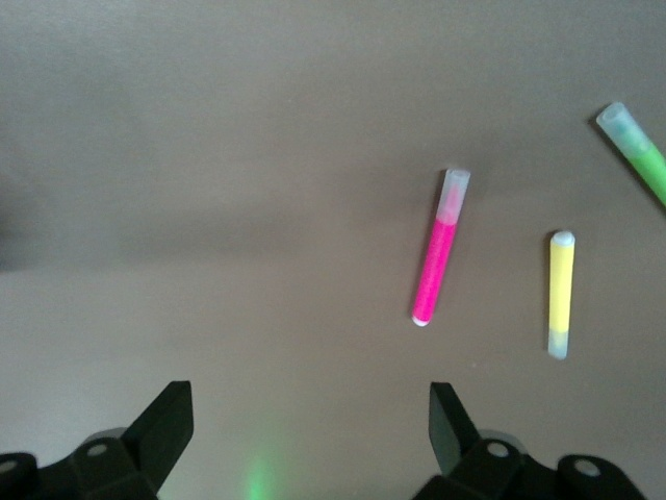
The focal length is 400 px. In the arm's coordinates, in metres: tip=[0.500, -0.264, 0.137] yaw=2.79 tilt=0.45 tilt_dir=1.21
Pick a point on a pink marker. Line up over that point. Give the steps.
Pink marker: pixel (456, 179)
Where the gripper would land: (321, 233)
Error right in the picture ≈ 0.091 m
Error up in the picture ≈ 0.042 m
Picture right, in the arm's axes = (cos(yaw), sin(yaw)) = (cos(2.79), sin(2.79)) = (-0.939, 0.344)
Picture up, in the arm's axes = (-sin(yaw), cos(yaw)) = (-0.344, -0.939)
Move = error right × picture right + error up × picture up = 0.091 × (-0.939, 0.344) + 0.042 × (-0.344, -0.939) = (-0.100, -0.008) m
Goal = tip + move = (0.500, -0.264) + (-0.100, -0.008) = (0.400, -0.272) m
Distance to move = √((-0.100)² + (-0.008)²) = 0.100 m
Lined up before the move (within 0.02 m)? 0.100 ≥ 0.02, so no
